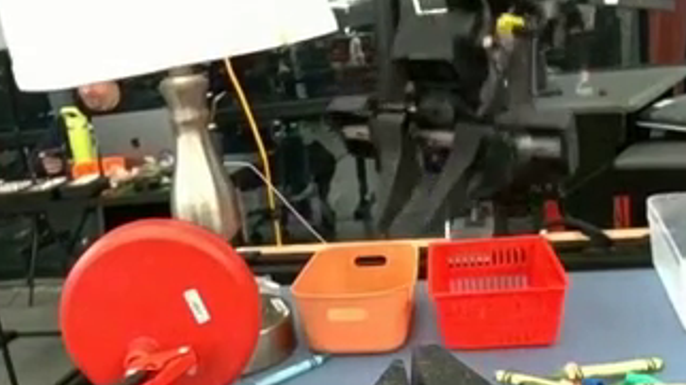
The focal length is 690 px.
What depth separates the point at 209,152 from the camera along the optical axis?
1.918 ft

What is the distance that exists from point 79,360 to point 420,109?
31.0 cm

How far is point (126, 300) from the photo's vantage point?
0.49 m

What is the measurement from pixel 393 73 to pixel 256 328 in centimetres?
21.3

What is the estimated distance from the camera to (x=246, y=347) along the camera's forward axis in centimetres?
51.2

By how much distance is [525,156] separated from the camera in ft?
1.57

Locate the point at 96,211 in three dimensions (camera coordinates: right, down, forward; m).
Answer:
(-0.764, 0.062, 2.128)

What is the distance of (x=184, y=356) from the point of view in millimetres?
464

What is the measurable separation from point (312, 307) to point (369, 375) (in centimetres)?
8.2

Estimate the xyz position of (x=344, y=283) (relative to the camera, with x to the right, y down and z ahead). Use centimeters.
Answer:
(0.1, 9.7, 72.2)

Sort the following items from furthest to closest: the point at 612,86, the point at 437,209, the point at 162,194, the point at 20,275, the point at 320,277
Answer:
the point at 20,275 > the point at 162,194 > the point at 612,86 > the point at 320,277 > the point at 437,209

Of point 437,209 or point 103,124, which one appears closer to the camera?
point 437,209

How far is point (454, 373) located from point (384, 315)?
0.50 m

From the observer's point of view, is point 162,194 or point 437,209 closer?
point 437,209

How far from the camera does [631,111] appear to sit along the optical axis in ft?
3.45

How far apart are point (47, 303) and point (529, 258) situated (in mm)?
3311

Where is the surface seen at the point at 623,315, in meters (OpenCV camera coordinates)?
(0.246, 0.109, 0.602)

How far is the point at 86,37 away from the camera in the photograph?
492 millimetres

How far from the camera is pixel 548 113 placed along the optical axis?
1.508ft

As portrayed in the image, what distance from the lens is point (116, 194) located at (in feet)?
6.70

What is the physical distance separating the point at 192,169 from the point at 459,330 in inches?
10.19

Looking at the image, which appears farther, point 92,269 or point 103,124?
point 103,124

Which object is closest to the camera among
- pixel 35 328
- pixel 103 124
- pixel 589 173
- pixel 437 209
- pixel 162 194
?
pixel 437 209
